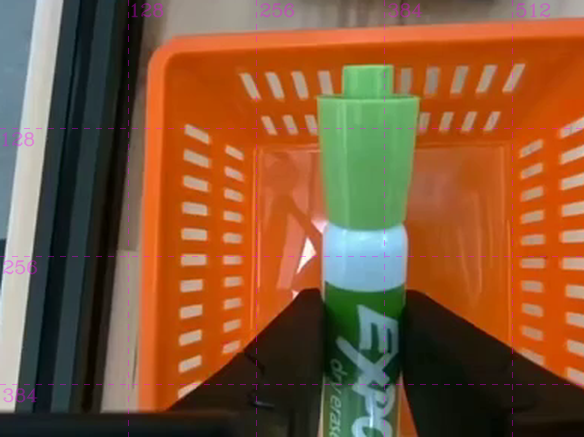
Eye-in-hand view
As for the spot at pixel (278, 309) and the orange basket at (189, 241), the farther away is the spot at pixel (278, 309).
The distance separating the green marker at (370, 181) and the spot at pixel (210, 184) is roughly 68 mm.
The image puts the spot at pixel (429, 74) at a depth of 124 mm.
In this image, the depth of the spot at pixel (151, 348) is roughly 118 mm.
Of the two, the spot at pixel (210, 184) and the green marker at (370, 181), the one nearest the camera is the green marker at (370, 181).
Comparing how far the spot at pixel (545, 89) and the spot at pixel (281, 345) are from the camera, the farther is the spot at pixel (545, 89).
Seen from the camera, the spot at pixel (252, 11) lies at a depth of 180 mm.
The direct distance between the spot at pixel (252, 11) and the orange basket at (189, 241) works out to 95 mm.
